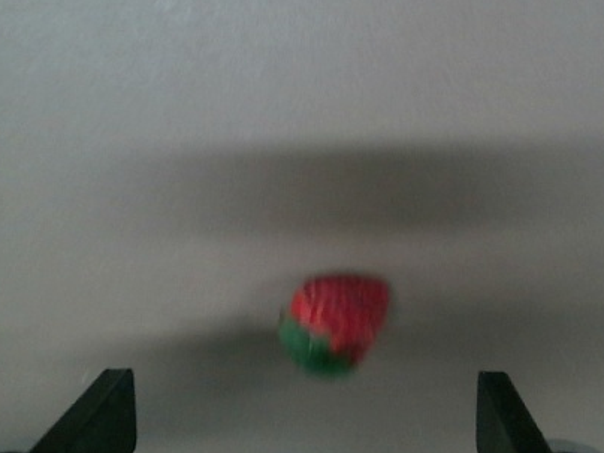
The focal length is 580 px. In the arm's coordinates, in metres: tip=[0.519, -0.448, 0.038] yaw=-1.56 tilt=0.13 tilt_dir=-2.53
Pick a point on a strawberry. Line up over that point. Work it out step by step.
Strawberry: pixel (331, 323)
Spot straight below the gripper: (306, 347)
Error right in the image ≈ 0.008 m
Error up in the image ≈ 0.007 m
Image right, in the arm's axes = (cos(yaw), sin(yaw)) = (cos(-1.56), sin(-1.56)) = (0.011, -1.000)
Image up, in the arm's axes = (-sin(yaw), cos(yaw)) = (1.000, 0.011)
Move = error right × image right + error up × image up = 0.008 × (0.011, -1.000) + 0.007 × (1.000, 0.011) = (0.007, -0.008) m
New position = tip + move = (0.519, -0.448) + (0.007, -0.008) = (0.526, -0.456) m
Distance to move = √(0.007² + (-0.008)²) = 0.011 m
Lined up before moving (within 0.02 m)? 0.011 < 0.02, so yes
